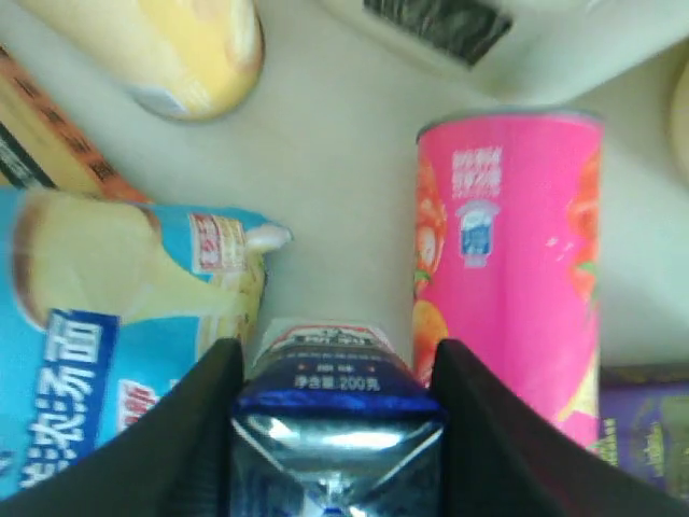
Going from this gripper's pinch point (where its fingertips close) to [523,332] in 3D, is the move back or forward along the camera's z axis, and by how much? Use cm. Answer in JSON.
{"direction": "forward", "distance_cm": 6.0}

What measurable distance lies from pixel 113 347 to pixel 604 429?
187 millimetres

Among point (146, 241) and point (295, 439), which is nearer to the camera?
point (295, 439)

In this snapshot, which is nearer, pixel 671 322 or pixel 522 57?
pixel 522 57

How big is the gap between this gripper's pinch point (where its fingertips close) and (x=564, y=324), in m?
0.098

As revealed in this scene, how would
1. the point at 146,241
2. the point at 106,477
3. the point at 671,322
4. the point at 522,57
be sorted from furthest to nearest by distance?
the point at 671,322
the point at 146,241
the point at 522,57
the point at 106,477

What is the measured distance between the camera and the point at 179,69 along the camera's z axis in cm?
18.7

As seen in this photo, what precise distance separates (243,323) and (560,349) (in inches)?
4.62

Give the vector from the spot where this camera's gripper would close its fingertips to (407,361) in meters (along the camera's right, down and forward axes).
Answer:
(0.030, 0.026, 0.124)

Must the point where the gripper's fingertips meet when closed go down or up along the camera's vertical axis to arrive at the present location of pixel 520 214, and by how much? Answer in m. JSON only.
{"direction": "up", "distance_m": 0.039}

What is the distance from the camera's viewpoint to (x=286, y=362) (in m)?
0.103

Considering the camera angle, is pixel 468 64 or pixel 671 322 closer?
pixel 468 64

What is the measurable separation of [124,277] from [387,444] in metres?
0.142

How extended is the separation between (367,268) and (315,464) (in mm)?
178

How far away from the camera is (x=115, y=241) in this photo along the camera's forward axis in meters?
0.191

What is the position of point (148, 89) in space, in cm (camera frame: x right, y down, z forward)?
(-7.2, -5.4, 19.9)

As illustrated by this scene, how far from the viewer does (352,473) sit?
2.88 inches

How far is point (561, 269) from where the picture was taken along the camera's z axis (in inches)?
7.18

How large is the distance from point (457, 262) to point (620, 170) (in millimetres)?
113

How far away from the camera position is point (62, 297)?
18.3 centimetres

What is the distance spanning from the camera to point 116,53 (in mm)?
167

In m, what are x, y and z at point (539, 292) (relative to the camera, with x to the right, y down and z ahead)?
(0.067, 0.019, 0.181)

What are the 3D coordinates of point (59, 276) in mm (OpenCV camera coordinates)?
(-96, 14, 182)

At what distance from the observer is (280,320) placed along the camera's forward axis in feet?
0.807

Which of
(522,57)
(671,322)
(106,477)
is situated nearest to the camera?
(106,477)

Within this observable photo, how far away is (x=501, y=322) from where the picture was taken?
182 mm

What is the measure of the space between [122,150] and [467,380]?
0.213m
